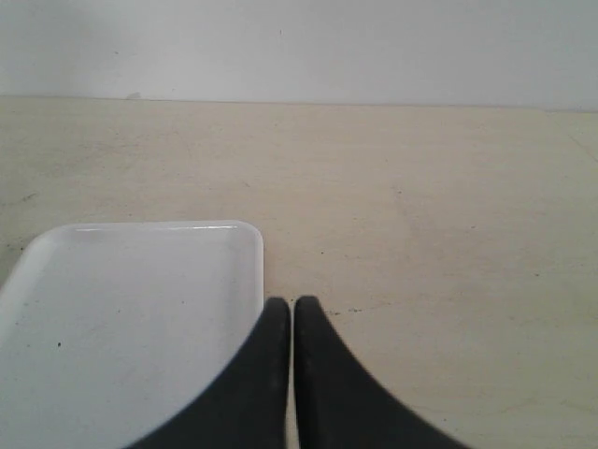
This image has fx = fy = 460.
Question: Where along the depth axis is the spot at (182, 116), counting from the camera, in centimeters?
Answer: That's 62.1 centimeters.

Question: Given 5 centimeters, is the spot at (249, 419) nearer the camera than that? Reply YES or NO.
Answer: NO.

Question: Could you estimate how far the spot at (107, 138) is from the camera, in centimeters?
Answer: Estimated at 56.6 centimeters.

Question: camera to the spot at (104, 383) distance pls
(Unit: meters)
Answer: 0.299 meters from the camera.

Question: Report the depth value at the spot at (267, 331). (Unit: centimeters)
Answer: 9.5 centimeters, roughly.

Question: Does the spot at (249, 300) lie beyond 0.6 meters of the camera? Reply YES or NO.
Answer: NO.

